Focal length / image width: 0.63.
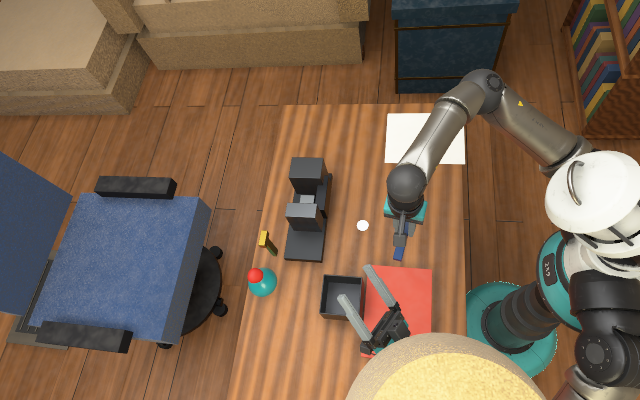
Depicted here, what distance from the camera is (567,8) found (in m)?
2.62

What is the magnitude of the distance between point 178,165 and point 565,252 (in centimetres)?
228.0

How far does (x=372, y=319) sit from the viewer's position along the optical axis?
1.24 metres

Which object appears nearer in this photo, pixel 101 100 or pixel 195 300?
pixel 195 300

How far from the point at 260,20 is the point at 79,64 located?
116.0cm

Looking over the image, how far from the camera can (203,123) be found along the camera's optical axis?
8.921 ft

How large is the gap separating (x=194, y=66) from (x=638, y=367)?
2940 millimetres

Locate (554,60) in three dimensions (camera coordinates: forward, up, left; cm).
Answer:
(246.4, 84.1, -141.4)

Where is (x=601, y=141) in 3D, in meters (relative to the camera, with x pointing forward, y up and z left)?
(2.192, 0.314, -1.510)

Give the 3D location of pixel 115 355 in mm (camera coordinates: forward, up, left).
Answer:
(2138, -813, 1070)

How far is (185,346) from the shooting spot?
82.51 inches

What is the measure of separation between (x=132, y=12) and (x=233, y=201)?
135.9 centimetres

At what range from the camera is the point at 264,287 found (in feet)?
4.36

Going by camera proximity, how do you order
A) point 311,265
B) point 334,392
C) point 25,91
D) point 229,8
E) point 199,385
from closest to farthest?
point 334,392 < point 311,265 < point 199,385 < point 229,8 < point 25,91

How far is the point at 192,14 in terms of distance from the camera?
8.373 feet

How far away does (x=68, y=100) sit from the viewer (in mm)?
2797

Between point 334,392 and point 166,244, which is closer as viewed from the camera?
point 334,392

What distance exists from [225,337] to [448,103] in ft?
5.71

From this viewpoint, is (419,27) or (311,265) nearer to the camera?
(311,265)

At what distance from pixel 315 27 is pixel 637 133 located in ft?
6.09

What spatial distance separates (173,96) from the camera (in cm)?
287.3

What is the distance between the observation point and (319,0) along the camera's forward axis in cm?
234.9

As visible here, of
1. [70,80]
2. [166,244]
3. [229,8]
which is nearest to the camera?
[166,244]
